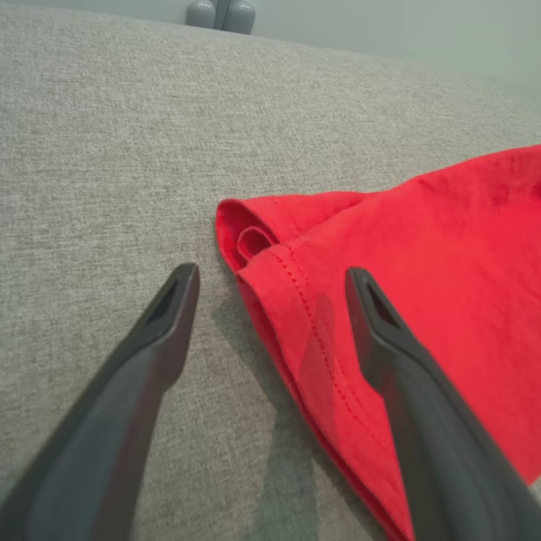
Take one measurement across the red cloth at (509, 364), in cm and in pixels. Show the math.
Physical size: about 13.5 cm
Edges: (474, 159), (530, 481)
Size in pixels = sqrt((530 - 474)^2 + (481 - 159)^2) = 327 px
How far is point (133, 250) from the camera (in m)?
0.12
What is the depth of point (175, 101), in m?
0.16
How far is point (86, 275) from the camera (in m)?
0.11
